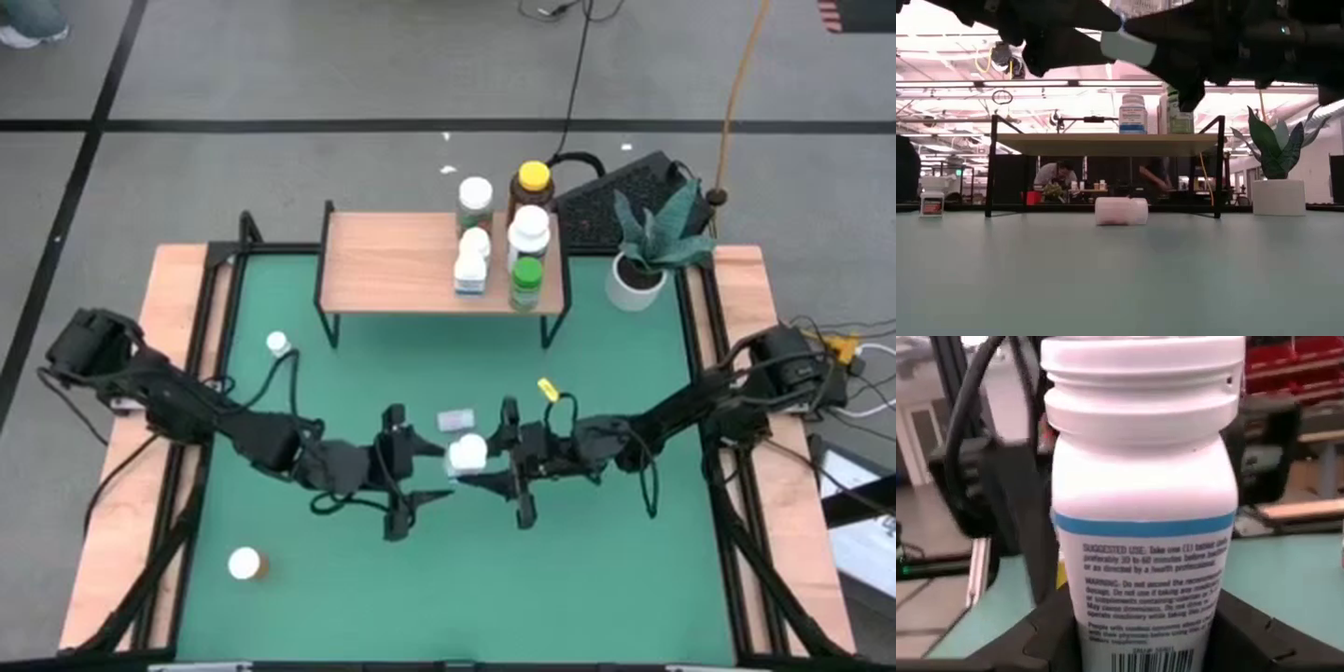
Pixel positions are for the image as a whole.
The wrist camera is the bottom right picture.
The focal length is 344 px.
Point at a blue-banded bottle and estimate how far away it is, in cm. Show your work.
Location: (1142, 518)
Edge pixels: (1052, 512), (1234, 512)
Size in the image = 1234 - 1052 = 182 px
Real size ≈ 3.5 cm
Distance from the camera = focal length * real size / size in the image = 344 * 3.5 / 182 = 6.6 cm
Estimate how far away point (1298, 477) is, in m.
3.104
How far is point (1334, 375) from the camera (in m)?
3.517
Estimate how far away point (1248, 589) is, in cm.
41.0
